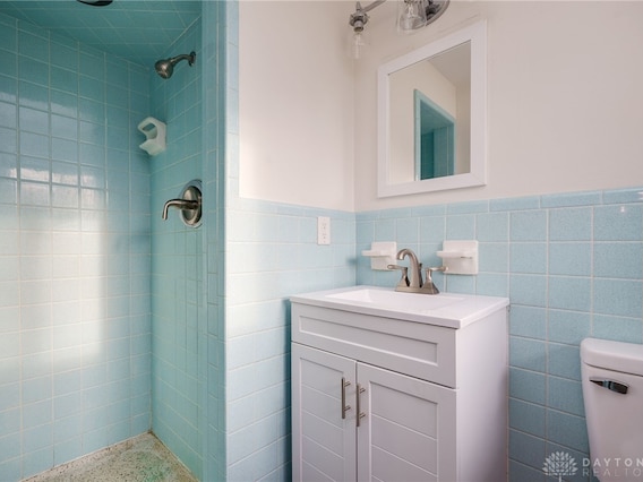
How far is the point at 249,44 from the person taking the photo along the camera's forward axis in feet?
3.74

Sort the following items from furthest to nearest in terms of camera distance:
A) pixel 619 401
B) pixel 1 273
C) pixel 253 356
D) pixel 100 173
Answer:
pixel 100 173 → pixel 1 273 → pixel 253 356 → pixel 619 401

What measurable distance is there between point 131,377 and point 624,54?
2.55 meters

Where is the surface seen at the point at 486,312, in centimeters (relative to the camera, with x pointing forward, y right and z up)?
(94, 48, -21)

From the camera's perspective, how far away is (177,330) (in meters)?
1.66

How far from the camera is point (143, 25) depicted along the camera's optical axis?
1.50 metres

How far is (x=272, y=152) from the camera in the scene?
1.21m

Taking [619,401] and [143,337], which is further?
[143,337]

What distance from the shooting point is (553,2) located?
1047mm

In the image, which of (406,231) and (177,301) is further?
(177,301)

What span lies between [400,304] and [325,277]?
350 mm

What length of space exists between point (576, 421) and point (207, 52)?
5.70ft

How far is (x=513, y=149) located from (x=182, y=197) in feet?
4.56

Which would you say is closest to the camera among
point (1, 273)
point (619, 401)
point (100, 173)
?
point (619, 401)

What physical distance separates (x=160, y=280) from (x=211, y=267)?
35.7 inches

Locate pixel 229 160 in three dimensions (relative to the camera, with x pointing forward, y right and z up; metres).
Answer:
(1.07, -0.32, 0.28)

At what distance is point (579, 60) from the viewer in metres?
1.01

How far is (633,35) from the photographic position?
94 cm

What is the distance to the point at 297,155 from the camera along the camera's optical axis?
4.33ft

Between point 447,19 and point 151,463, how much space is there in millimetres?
2521

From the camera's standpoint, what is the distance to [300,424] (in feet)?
3.80

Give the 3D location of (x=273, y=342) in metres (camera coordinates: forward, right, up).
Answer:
(1.20, -0.19, -0.39)

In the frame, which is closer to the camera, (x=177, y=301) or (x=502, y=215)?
(x=502, y=215)
